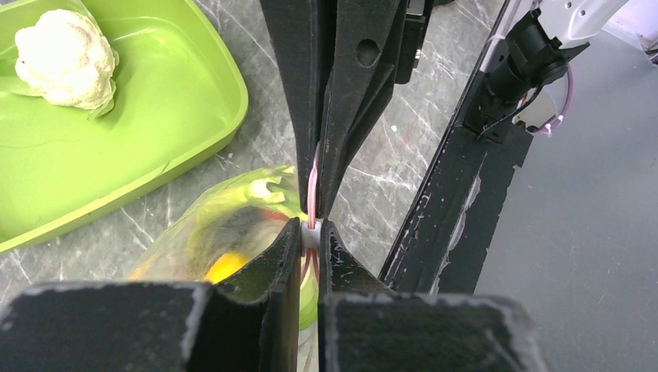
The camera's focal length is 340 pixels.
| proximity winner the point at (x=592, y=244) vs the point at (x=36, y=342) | the point at (x=36, y=342) |
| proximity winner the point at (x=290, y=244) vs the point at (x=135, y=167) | the point at (x=290, y=244) |
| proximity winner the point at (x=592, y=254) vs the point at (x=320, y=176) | the point at (x=320, y=176) |
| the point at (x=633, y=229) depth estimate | 52 cm |
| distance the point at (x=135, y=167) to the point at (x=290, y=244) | 41 cm |
